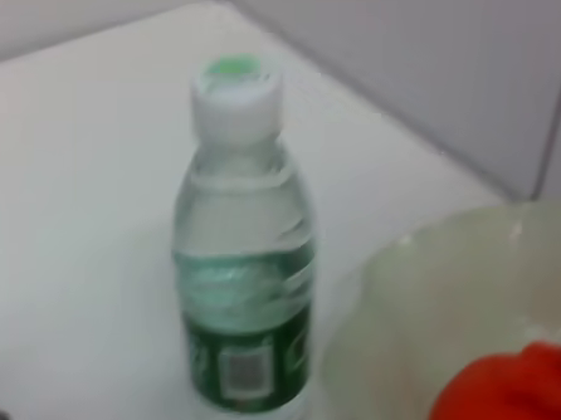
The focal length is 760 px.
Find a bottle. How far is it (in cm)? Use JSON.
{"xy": [243, 244], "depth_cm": 28.9}
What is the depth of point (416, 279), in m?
0.377
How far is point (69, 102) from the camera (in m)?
0.626
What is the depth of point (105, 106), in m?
0.615
